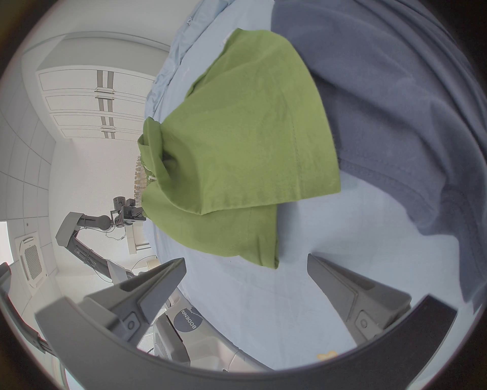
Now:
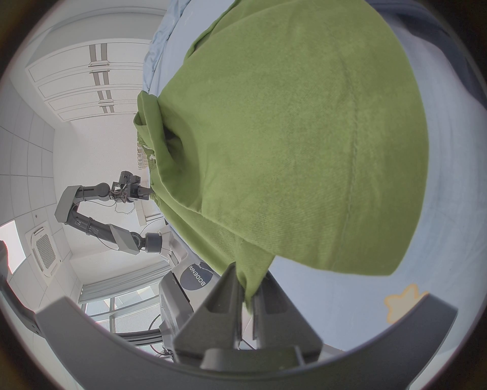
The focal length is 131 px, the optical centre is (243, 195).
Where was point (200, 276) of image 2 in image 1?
[192, 320]
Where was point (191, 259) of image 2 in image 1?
[183, 303]
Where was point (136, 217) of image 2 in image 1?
[127, 245]
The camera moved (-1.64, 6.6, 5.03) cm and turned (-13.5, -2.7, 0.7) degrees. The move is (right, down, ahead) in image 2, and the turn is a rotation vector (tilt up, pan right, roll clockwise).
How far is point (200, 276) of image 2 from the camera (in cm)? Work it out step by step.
Same point in image 1: (192, 320)
Lens distortion: too large to triangulate
Depth ≈ 24.3 cm
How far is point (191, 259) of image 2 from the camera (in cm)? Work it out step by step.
Same point in image 1: (183, 303)
Lens distortion: too large to triangulate
Depth ≈ 30.2 cm
